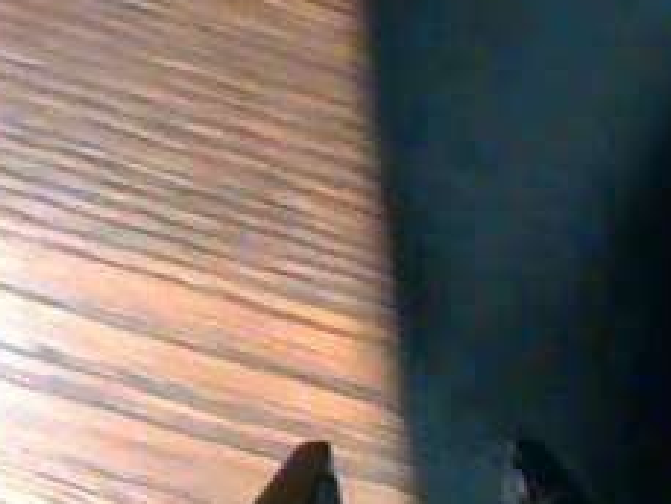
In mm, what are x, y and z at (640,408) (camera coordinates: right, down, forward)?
(39, 20, 121)

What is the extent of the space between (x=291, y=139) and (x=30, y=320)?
1.68 inches

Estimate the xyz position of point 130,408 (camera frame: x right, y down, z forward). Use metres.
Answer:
(-0.027, 0.020, 0.132)

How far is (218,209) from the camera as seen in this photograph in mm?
123

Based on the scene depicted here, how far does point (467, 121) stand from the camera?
11.5 centimetres

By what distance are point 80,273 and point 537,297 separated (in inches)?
2.32

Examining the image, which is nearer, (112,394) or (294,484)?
(294,484)

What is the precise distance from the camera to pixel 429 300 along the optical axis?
0.399 feet

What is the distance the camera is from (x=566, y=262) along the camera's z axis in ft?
0.39

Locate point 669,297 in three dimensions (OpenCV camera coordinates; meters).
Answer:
(0.042, 0.006, 0.116)

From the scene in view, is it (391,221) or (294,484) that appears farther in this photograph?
(391,221)

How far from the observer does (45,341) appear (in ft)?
0.43

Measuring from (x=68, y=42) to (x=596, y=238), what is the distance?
0.07 meters

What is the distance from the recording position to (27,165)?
0.412 ft

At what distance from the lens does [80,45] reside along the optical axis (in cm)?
12.0

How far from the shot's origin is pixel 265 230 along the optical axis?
12.3cm

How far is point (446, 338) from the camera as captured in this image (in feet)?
0.40

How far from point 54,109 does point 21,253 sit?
0.02 metres
